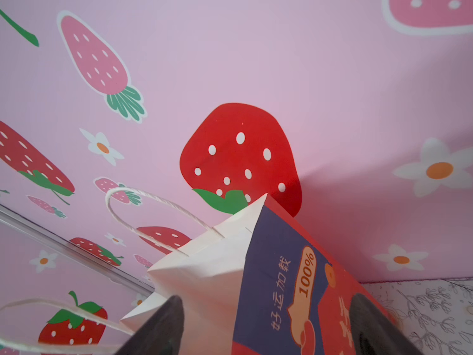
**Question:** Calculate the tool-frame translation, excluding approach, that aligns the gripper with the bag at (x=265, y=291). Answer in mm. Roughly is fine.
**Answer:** 1 mm to the left; 31 mm down

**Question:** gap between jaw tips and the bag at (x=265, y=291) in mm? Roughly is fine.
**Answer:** approx 46 mm

